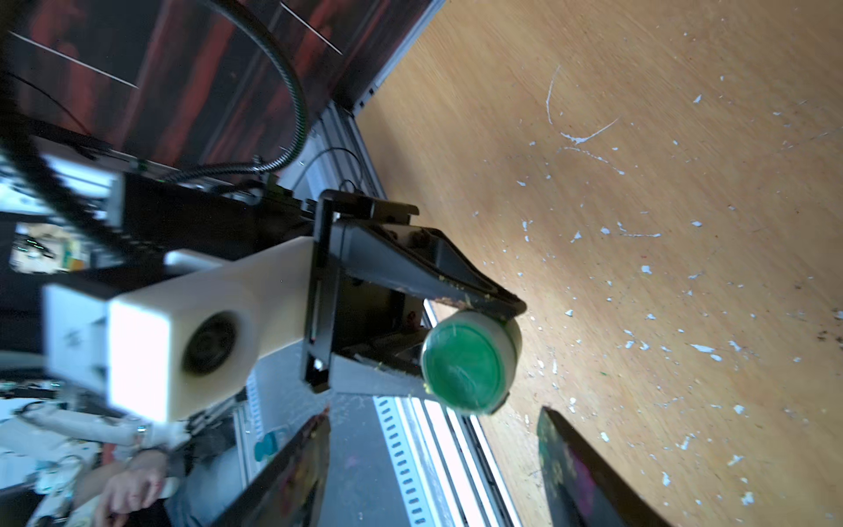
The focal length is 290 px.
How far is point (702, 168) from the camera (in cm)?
26.0
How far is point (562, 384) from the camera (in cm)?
30.6
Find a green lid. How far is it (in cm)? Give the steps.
Pixel: (470, 355)
Edge pixels: (424, 342), (511, 380)
Size in the image = sqrt((511 - 424)**2 + (380 - 342)**2) = 95 px
True size ~ 3.3 cm
Depth = focal length * true size / size in the image = 290 * 3.3 / 95 = 10.1 cm
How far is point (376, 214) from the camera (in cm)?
15.7
